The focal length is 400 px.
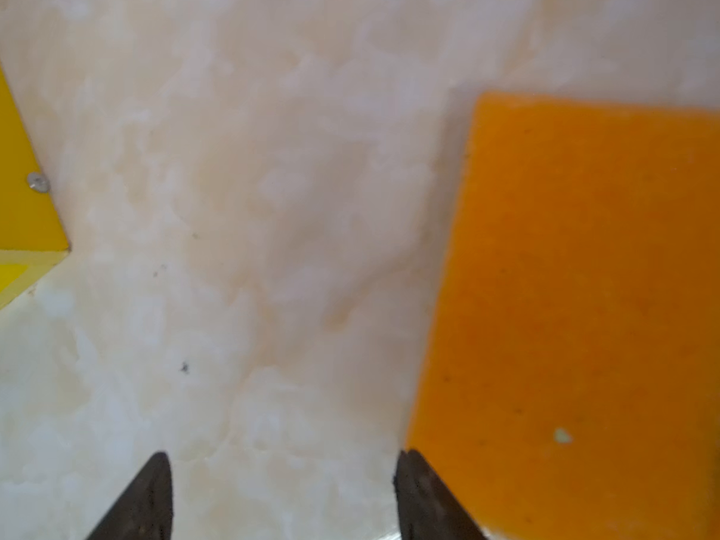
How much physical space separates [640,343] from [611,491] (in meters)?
0.037

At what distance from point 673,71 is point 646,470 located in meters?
0.104

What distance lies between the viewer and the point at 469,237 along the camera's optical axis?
0.405ft

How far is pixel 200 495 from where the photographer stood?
161 millimetres

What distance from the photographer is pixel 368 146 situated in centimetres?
14.7

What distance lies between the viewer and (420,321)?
5.74 inches

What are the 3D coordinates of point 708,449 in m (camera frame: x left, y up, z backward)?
(-0.081, -0.039, -0.117)

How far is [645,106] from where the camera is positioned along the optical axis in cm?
13.4

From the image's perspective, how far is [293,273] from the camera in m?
0.153

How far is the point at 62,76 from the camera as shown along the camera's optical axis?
168 millimetres

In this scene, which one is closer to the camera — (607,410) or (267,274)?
(607,410)

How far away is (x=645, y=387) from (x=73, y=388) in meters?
0.214

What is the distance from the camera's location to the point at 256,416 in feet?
0.512

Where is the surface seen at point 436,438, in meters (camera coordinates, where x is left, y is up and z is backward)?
(-0.021, -0.046, -0.128)

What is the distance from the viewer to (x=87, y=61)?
16.5cm

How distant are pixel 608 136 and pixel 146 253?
16.6 cm

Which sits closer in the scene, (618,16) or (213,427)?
(618,16)

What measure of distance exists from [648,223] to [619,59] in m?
0.052

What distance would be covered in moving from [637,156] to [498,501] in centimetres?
9.4

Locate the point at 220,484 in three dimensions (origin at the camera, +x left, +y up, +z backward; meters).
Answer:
(0.057, -0.081, -0.159)

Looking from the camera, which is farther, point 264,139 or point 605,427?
point 264,139
